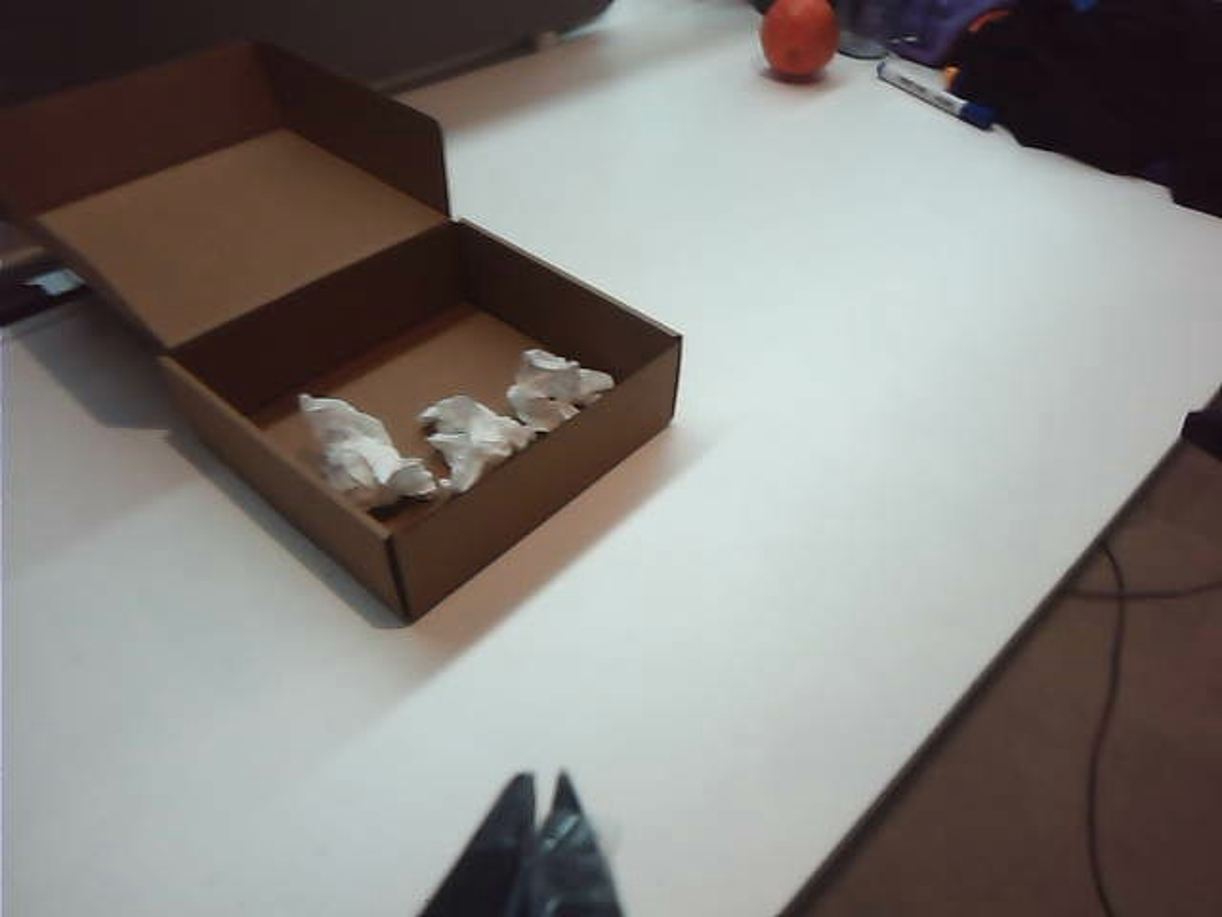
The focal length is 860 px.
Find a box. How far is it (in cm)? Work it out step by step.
Position in the image: (252, 201)
Edge pixels: (195, 427), (441, 145)
Size in pixels = sqrt((441 - 195)^2 + (427 - 145)^2) = 374 px
Actual size ≈ 22.4 cm
Depth = focal length * actual size / size in pixels = 860 * 22.4 / 374 = 51.5 cm
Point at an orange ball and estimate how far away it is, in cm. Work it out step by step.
Position in the image: (799, 33)
Edge pixels: (760, 38), (837, 38)
Size in pixels = 837 - 760 = 77 px
Actual size ≈ 7.4 cm
Depth = focal length * actual size / size in pixels = 860 * 7.4 / 77 = 82.6 cm
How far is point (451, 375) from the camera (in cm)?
53.8
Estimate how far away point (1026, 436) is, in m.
0.525
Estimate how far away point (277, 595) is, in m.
0.420
